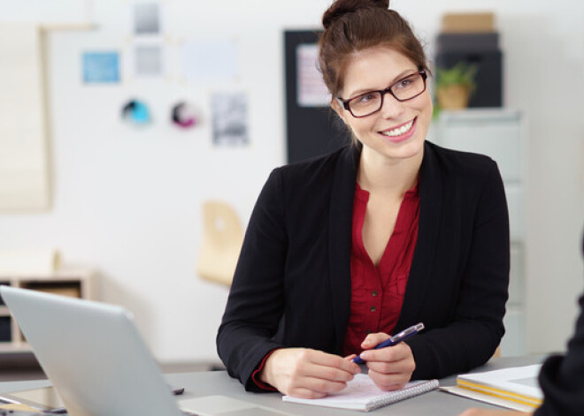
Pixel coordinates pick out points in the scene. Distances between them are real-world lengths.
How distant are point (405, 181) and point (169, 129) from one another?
3203 millimetres

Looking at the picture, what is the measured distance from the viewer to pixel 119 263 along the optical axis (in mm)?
4855

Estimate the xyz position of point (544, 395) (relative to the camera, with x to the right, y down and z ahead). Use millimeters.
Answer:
(294, 218, 897)

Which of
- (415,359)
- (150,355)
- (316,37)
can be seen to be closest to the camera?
(150,355)

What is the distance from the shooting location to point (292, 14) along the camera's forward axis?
4793 mm

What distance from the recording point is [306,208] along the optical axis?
1.76m

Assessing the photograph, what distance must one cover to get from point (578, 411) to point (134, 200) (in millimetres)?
4209

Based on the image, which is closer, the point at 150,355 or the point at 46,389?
the point at 150,355

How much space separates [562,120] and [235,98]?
2.02 m

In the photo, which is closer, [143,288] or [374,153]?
[374,153]

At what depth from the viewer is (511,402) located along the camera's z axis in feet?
4.18

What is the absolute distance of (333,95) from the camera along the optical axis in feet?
5.78

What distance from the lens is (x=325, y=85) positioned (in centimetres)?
180

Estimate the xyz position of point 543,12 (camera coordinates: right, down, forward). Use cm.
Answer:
(155, -120, 475)

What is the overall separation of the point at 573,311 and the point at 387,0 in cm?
360

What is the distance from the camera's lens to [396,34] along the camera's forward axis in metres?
1.67

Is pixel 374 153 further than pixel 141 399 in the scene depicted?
Yes

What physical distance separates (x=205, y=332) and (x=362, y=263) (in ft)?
10.7

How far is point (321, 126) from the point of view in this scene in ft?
15.8

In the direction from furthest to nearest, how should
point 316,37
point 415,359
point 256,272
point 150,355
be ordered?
point 316,37 > point 256,272 > point 415,359 > point 150,355

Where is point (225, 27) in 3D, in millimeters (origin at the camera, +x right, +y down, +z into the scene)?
(-415, -1122, 4797)

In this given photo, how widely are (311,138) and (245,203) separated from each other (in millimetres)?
583

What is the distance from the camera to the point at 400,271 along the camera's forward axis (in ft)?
5.76
